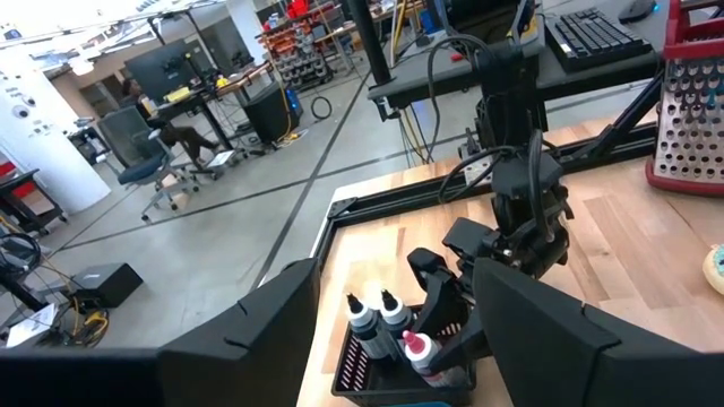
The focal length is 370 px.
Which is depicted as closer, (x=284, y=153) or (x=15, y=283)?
(x=15, y=283)

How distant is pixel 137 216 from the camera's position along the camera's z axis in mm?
4375

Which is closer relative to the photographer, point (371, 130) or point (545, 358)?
point (545, 358)

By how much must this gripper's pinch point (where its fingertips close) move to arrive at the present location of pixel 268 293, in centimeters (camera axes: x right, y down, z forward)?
(-3.1, 0.0, -3.0)

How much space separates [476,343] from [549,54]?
90.1cm

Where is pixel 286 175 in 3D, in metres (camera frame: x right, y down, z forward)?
(-0.807, -0.326, 3.778)

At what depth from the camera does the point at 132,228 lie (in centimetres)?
407.0

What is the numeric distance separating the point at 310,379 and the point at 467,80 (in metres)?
0.779

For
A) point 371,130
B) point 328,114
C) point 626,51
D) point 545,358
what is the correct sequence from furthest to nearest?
1. point 328,114
2. point 371,130
3. point 626,51
4. point 545,358

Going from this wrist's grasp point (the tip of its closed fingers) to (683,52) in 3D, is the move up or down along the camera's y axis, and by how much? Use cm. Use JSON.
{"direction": "up", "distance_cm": 20.2}

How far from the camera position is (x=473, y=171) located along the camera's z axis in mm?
723

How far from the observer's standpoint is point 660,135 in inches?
19.35

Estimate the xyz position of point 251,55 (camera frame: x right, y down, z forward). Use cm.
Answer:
(-174.3, -232.9, 560.2)

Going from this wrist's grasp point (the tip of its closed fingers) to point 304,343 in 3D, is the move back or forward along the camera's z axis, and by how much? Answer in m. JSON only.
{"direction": "back", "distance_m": 0.020}

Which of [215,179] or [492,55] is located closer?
[492,55]

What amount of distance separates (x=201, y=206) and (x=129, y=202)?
5.856 ft

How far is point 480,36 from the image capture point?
16.13 inches

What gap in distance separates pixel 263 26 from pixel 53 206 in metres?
3.792

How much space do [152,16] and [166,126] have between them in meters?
1.923

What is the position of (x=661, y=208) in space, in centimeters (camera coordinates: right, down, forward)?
(41.0, 0.2, 50.2)

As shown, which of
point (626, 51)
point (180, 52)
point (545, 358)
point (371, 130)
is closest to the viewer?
point (545, 358)

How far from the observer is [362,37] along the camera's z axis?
3.241 feet

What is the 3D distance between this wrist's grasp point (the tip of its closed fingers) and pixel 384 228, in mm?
608

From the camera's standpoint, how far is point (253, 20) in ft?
18.327

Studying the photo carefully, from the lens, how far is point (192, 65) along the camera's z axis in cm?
445.3

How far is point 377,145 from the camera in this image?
11.585 feet

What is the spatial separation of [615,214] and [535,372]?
554 mm
